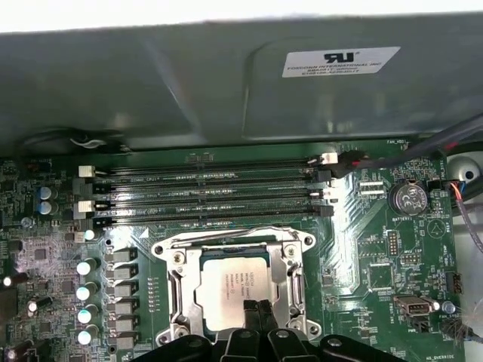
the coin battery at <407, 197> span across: 24 millimetres.
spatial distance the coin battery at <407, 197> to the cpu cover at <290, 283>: 91 millimetres.
